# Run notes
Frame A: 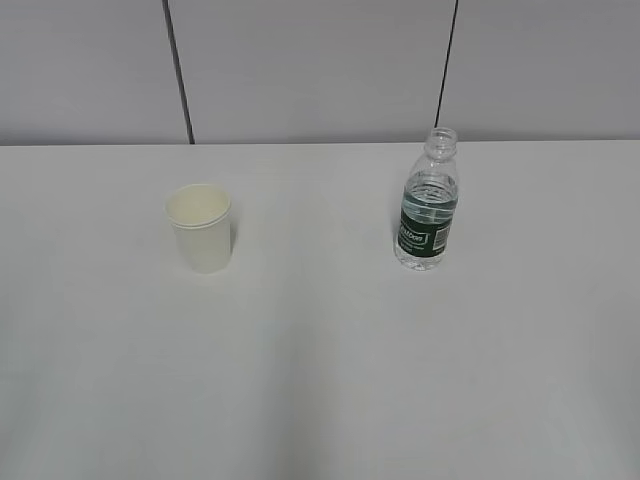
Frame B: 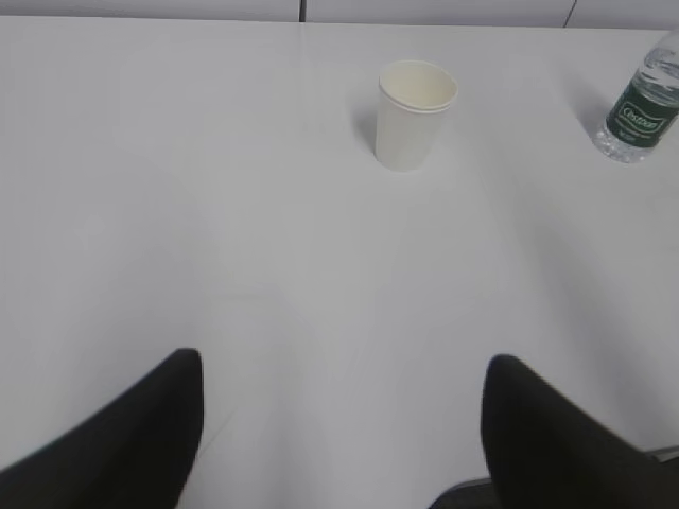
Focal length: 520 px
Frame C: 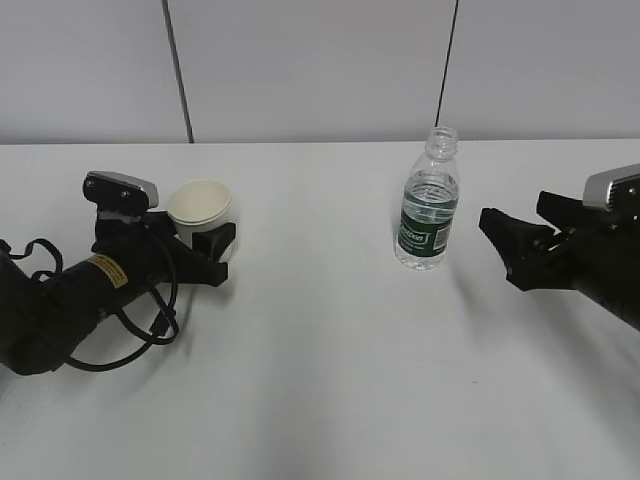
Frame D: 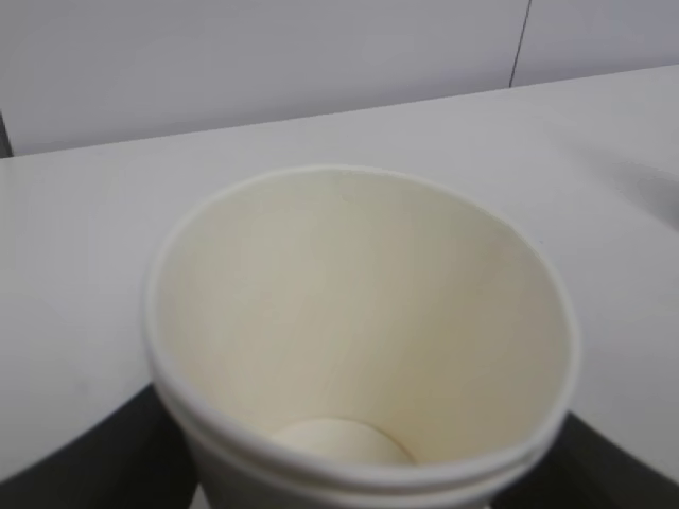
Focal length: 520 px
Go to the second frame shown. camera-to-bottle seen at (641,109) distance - 52 centimeters
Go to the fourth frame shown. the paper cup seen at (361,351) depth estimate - 13 centimeters
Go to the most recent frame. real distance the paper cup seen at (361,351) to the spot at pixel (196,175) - 19 centimeters
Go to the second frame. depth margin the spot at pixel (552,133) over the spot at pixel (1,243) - 17 centimeters
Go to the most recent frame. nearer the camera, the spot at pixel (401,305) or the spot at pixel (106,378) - the spot at pixel (401,305)
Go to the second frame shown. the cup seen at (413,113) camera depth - 45 centimeters
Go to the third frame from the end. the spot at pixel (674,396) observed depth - 39 centimeters
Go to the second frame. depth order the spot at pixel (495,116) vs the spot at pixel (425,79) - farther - the spot at pixel (495,116)
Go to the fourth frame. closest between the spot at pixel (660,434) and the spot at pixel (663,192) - the spot at pixel (660,434)
